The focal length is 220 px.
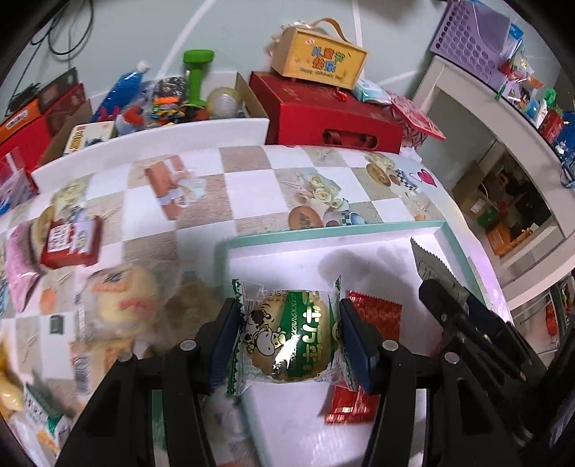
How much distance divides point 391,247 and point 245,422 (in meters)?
0.233

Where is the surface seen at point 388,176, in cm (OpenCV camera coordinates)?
(16.7, -11.6, 32.2)

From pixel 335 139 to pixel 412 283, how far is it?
312mm

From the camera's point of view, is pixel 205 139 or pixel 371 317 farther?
pixel 205 139

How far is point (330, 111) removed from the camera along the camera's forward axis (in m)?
0.351

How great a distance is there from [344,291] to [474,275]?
0.626 feet

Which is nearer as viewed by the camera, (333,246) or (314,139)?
(333,246)

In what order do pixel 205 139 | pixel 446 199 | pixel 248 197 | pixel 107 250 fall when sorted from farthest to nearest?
pixel 446 199 → pixel 205 139 → pixel 248 197 → pixel 107 250

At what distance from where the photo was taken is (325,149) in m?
0.317

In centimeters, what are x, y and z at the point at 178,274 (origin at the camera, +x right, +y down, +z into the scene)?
(-9.6, 2.4, 18.0)

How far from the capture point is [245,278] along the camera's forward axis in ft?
0.618

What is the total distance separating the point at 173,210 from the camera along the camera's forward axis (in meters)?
0.207

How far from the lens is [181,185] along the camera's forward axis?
8.71 inches

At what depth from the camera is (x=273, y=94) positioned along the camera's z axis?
334mm

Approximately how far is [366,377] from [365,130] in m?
0.471

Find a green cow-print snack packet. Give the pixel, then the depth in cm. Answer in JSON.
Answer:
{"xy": [288, 341], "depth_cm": 9.2}

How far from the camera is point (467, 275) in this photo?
0.219m

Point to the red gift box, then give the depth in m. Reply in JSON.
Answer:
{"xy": [331, 115], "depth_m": 0.357}

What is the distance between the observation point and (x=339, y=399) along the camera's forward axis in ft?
0.455
